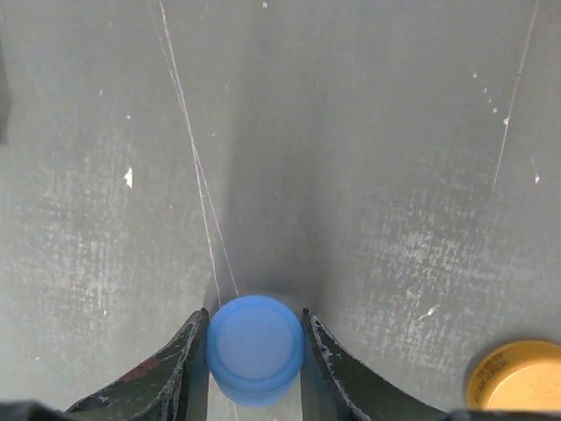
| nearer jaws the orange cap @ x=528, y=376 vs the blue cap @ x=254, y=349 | the blue cap |
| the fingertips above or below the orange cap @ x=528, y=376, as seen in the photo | above |
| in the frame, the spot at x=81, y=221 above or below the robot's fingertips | above |
